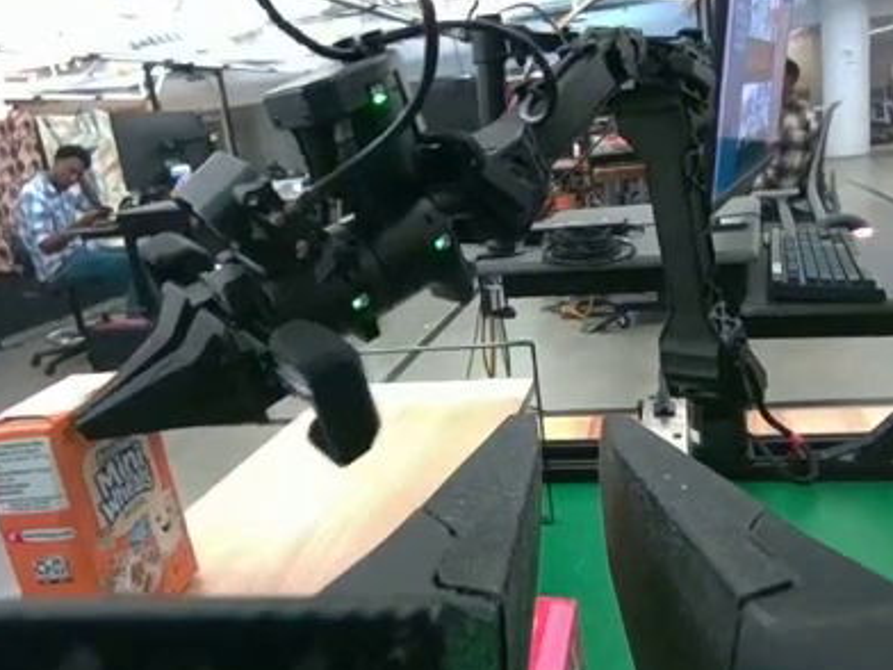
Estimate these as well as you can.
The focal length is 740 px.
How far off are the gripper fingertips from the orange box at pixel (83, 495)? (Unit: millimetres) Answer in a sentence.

The separation between the fingertips and the orange box at pixel (83, 495) measures 305 millimetres.

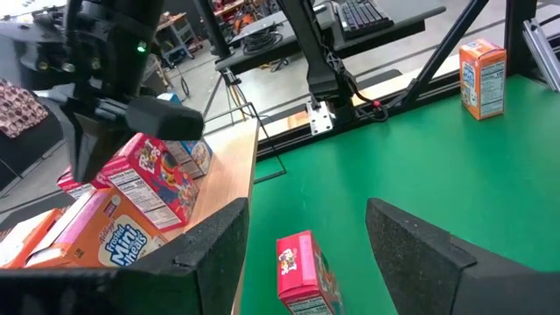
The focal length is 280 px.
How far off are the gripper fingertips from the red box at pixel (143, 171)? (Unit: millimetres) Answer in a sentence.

The separation between the fingertips and the red box at pixel (143, 171) measures 275 millimetres.

